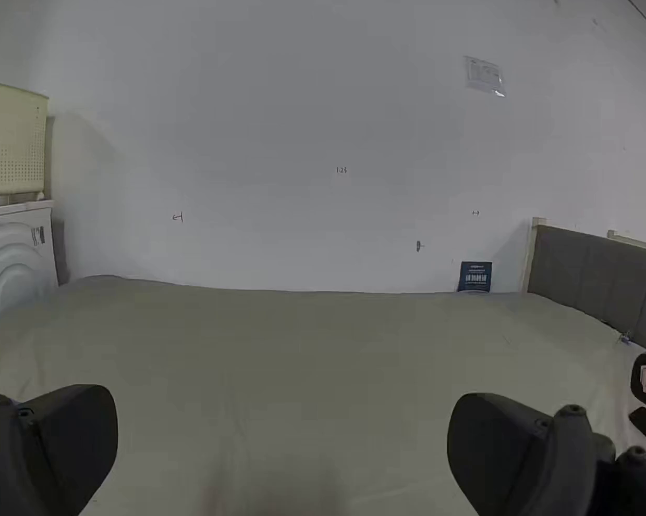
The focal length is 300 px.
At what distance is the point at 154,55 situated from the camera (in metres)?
0.89

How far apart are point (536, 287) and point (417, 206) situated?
2.192 ft

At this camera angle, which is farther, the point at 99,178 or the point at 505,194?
the point at 505,194

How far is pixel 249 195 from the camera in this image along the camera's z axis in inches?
42.17

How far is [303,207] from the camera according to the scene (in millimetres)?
1103

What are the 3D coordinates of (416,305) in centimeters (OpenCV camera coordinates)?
(33.0, 16.5, 99.8)

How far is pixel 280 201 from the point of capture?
1.09 m

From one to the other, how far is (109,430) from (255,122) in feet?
3.66

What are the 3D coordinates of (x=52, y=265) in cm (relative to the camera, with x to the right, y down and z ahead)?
(-114.7, 3.7, 90.0)

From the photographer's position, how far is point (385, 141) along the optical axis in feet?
3.55

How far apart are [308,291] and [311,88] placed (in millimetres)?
776

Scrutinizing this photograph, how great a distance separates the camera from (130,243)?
3.469ft

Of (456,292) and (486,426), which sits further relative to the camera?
(456,292)

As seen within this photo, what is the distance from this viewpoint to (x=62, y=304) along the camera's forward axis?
0.69m

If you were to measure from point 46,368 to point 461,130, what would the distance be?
1561mm

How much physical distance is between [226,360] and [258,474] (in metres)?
0.30

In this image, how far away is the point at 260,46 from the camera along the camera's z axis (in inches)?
37.06

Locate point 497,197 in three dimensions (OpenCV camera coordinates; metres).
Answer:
(0.789, -0.264, 1.178)

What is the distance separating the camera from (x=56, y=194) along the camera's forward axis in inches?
37.91

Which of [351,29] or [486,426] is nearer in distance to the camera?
[486,426]

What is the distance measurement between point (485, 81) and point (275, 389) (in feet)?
4.72
